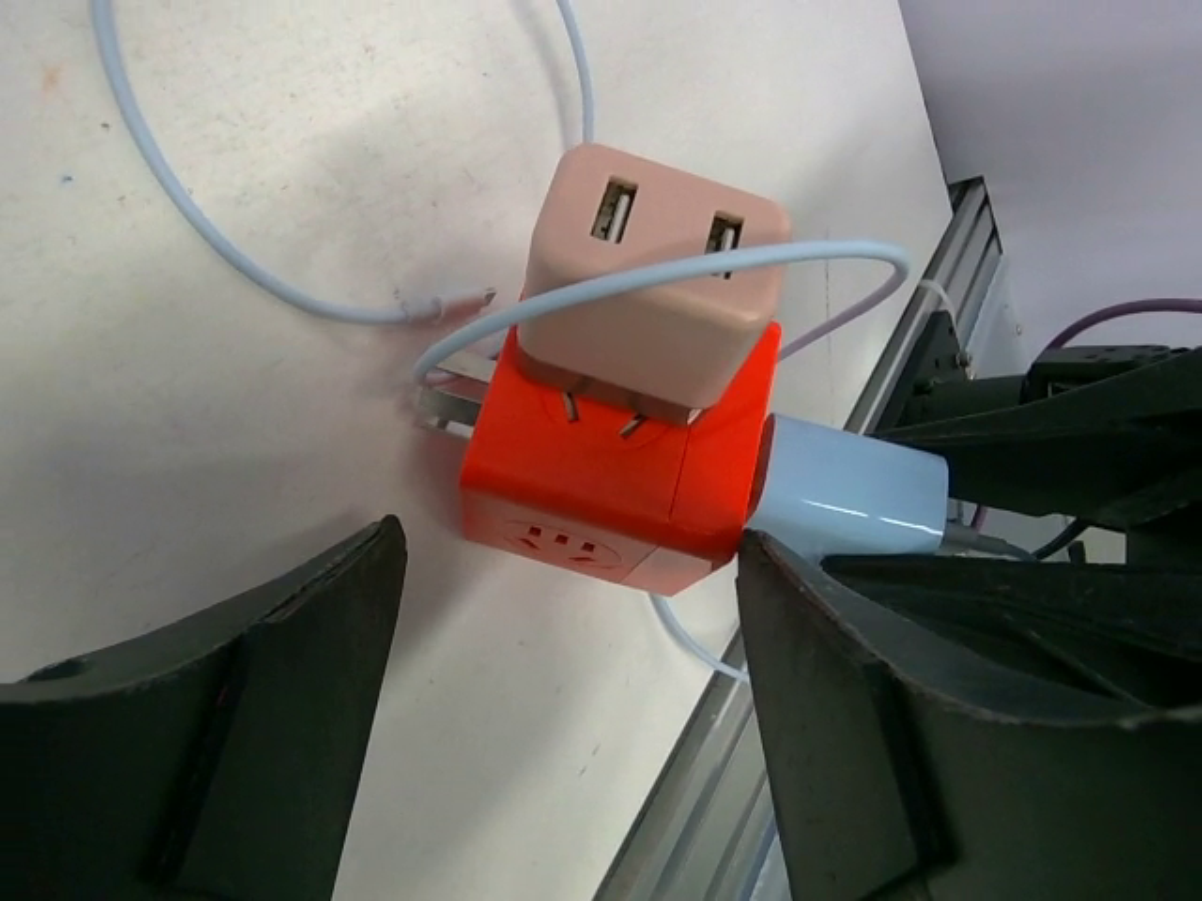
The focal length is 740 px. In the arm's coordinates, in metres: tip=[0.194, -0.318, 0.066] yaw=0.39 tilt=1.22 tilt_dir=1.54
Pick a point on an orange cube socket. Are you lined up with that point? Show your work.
Orange cube socket: pixel (620, 470)
Where the gripper would land, going straight down: (555, 542)
Gap right in the image ≈ 0.006 m
Gap up in the image ≈ 0.014 m
Image right, in the arm's axes = (cos(yaw), sin(yaw)) = (cos(0.39), sin(0.39)) = (0.925, 0.380)
Image up, in the arm's axes = (-sin(yaw), cos(yaw)) = (-0.380, 0.925)
Move = gap right × image right + gap up × image up = 0.006 × (0.925, 0.380) + 0.014 × (-0.380, 0.925) = (0.000, 0.015) m
Target = tip + move = (0.194, -0.318) + (0.000, 0.015) = (0.194, -0.303) m
Length of the move = √(0.000² + 0.015²) = 0.015 m
Lined up (within 0.02 m)? 0.015 < 0.02, so yes
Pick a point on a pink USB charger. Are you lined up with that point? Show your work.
Pink USB charger: pixel (630, 338)
Where the gripper would land, going straight down: (555, 542)
Gap right in the image ≈ -0.012 m (as if seen from straight overhead; perspective puts the point's pixel right of the landing spot)
Gap up in the image ≈ 0.035 m
Image right, in the arm's axes = (cos(yaw), sin(yaw)) = (cos(0.39), sin(0.39)) = (0.925, 0.380)
Image up, in the arm's axes = (-sin(yaw), cos(yaw)) = (-0.380, 0.925)
Move = gap right × image right + gap up × image up = -0.012 × (0.925, 0.380) + 0.035 × (-0.380, 0.925) = (-0.024, 0.028) m
Target = tip + move = (0.194, -0.318) + (-0.024, 0.028) = (0.170, -0.290) m
Length of the move = √((-0.024)² + 0.028²) = 0.037 m
Lined up (within 0.02 m)? 0.037 ≥ 0.02, so no
